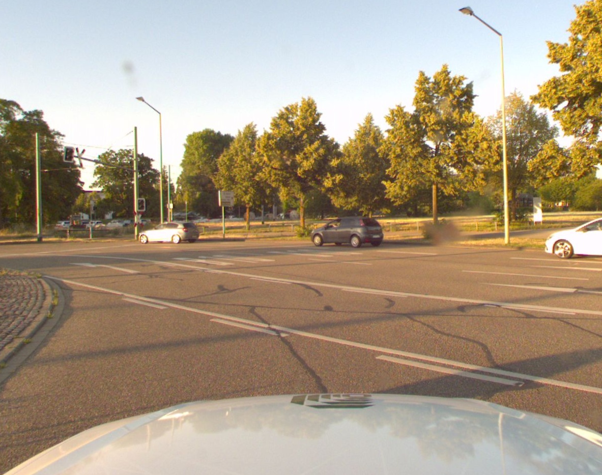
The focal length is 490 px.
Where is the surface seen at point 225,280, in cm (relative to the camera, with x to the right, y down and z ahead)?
(-174, 99, 1174)

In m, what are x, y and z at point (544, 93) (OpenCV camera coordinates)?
(10.03, -5.84, 19.44)

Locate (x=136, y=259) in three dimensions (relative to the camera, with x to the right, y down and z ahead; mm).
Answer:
(-6166, 782, 18988)

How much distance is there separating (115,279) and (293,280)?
15.1 ft

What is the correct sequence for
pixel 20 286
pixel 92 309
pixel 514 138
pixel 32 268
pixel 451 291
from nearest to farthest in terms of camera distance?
pixel 92 309, pixel 451 291, pixel 20 286, pixel 32 268, pixel 514 138

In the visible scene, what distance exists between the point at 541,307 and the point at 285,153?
2578cm

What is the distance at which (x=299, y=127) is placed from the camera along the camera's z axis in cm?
3264

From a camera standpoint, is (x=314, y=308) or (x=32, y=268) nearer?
(x=314, y=308)

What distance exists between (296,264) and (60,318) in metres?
8.70

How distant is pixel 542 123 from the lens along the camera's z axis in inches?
1167

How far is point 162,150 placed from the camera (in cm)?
3805

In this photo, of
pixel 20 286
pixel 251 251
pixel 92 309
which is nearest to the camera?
pixel 92 309

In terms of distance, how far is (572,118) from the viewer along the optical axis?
18872 millimetres

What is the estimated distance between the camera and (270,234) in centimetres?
3876

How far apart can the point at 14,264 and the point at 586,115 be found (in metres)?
22.8

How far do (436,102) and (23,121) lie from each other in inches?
1693

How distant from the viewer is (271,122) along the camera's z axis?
33.3 meters

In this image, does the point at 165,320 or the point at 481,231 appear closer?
the point at 165,320

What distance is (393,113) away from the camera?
24.9 m

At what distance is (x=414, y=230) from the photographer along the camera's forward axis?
3522cm

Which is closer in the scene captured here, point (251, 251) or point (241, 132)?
point (251, 251)

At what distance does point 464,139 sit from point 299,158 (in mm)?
10912

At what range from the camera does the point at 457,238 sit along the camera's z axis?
1004 inches
